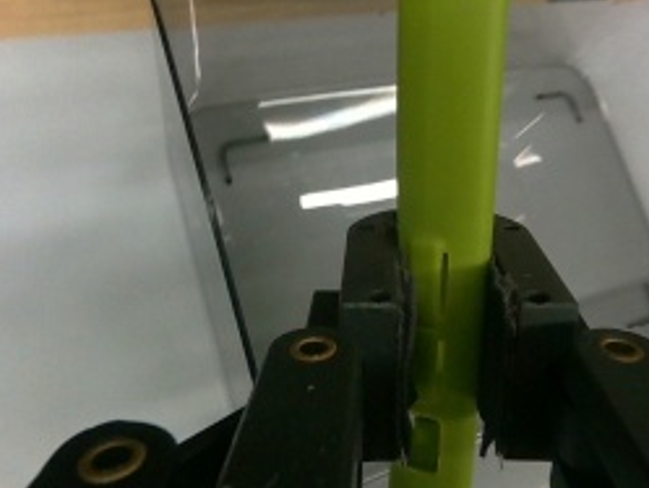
- which farther point column 40, row 244 vs the card at column 452, row 97: Point column 40, row 244.
- range to point column 608, row 486: 6.3 centimetres.
- extra camera distance point column 603, row 121 compared to point column 123, row 450: 22.6 centimetres.
- nearer the camera, point column 11, row 377 or point column 337, row 191: Point column 11, row 377.
- depth to point column 637, row 233: 27.4 centimetres.
